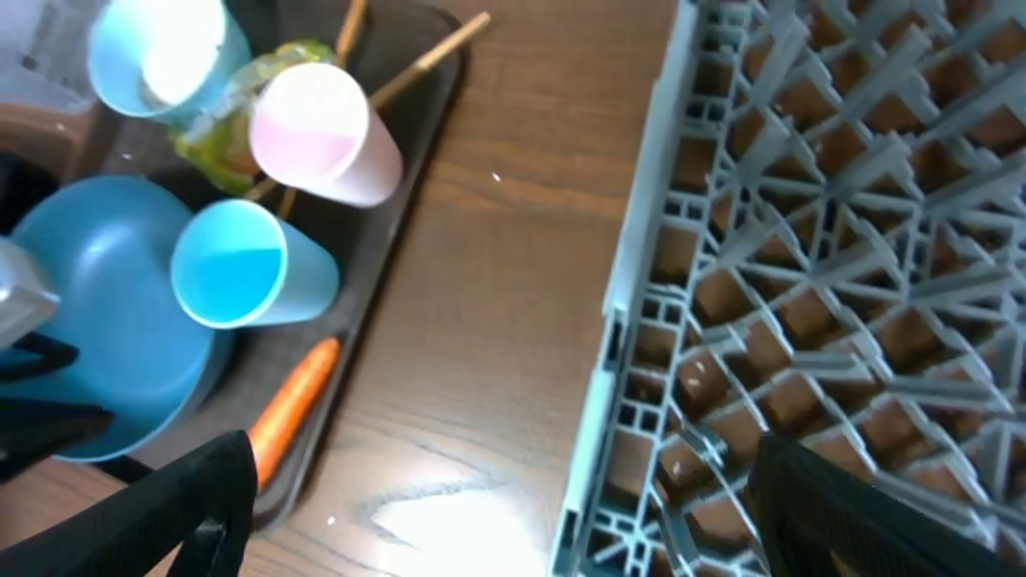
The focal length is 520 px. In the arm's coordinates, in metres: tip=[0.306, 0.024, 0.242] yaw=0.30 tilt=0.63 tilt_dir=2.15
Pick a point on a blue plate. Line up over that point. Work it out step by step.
Blue plate: at (101, 231)
Going straight down, the gripper lands at: (585, 404)
Error right in the picture: about -0.366 m
Error up in the picture: about 0.125 m
Picture right, in the arm's axes = (cos(yaw), sin(yaw)) = (cos(0.30), sin(0.30)) = (0.955, 0.296)
Picture up, in the arm's axes = (-sin(yaw), cos(yaw)) = (-0.296, 0.955)
Move = error right * picture right + error up * picture up = -0.366 * (0.955, 0.296) + 0.125 * (-0.296, 0.955) = (-0.387, 0.011) m
Goal = tip + move = (0.306, 0.024) + (-0.387, 0.011) = (-0.081, 0.035) m
Length of the move = sqrt((-0.387)^2 + 0.011^2) = 0.387 m
Lined up to begin with (within 0.02 m)? 0.387 >= 0.02, so no
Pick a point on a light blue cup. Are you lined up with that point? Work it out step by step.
Light blue cup: at (254, 274)
Going straight down, the gripper lands at: (585, 404)
Error right in the picture: about -0.207 m
Error up in the picture: about 0.081 m
Picture right, in the arm's axes = (cos(yaw), sin(yaw)) = (cos(0.30), sin(0.30)) = (0.955, 0.296)
Picture up, in the arm's axes = (-sin(yaw), cos(yaw)) = (-0.296, 0.955)
Move = error right * picture right + error up * picture up = -0.207 * (0.955, 0.296) + 0.081 * (-0.296, 0.955) = (-0.222, 0.016) m
Goal = tip + move = (0.306, 0.024) + (-0.222, 0.016) = (0.084, 0.040) m
Length of the move = sqrt((-0.222)^2 + 0.016^2) = 0.223 m
Lined up (within 0.02 m)? 0.223 >= 0.02, so no
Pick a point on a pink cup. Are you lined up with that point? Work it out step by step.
Pink cup: at (326, 151)
Going straight down, the gripper lands at: (585, 404)
Error right in the picture: about -0.164 m
Error up in the picture: about 0.164 m
Picture right, in the arm's axes = (cos(yaw), sin(yaw)) = (cos(0.30), sin(0.30)) = (0.955, 0.296)
Picture up, in the arm's axes = (-sin(yaw), cos(yaw)) = (-0.296, 0.955)
Move = error right * picture right + error up * picture up = -0.164 * (0.955, 0.296) + 0.164 * (-0.296, 0.955) = (-0.205, 0.108) m
Goal = tip + move = (0.306, 0.024) + (-0.205, 0.108) = (0.101, 0.132) m
Length of the move = sqrt((-0.205)^2 + 0.108^2) = 0.232 m
Lined up (within 0.02 m)? 0.232 >= 0.02, so no
